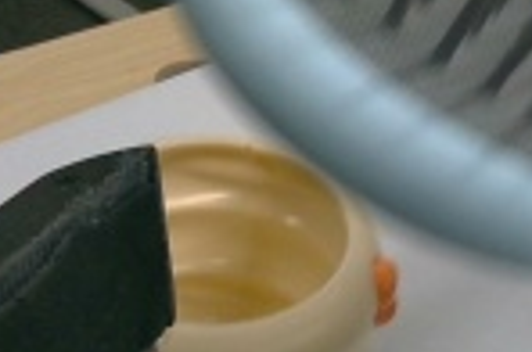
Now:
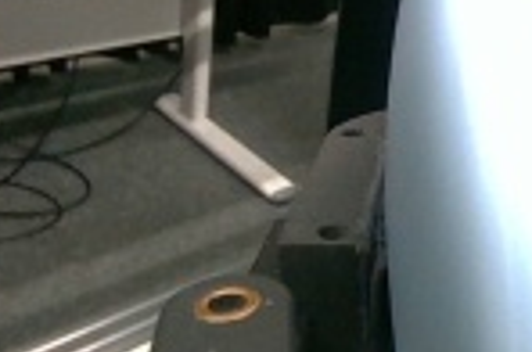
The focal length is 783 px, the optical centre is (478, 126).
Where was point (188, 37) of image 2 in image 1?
out of view
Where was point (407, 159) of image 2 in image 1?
moved
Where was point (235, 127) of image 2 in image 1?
out of view
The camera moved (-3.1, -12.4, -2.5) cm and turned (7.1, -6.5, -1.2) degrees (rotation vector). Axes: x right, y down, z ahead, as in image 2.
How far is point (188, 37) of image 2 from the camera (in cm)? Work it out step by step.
In image 1: out of view, so can't triangulate
Estimated depth ≈ 175.5 cm
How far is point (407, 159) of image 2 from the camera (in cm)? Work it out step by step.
In image 1: it moved, so can't triangulate
Estimated depth ≈ 7.2 cm
